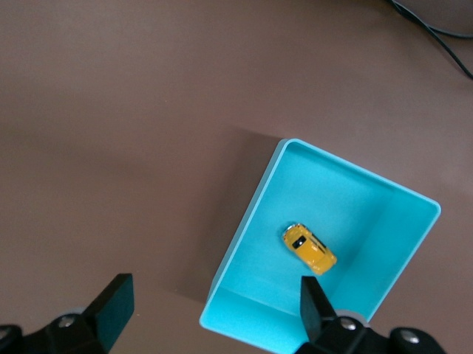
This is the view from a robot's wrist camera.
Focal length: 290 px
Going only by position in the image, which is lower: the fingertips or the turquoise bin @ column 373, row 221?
the fingertips
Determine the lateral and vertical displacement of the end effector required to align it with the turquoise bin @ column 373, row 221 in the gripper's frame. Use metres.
0.250 m right, 0.054 m down
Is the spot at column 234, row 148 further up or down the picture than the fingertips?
up
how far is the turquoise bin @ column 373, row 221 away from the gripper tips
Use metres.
0.414 m
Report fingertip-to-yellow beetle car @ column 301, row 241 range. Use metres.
0.337 m
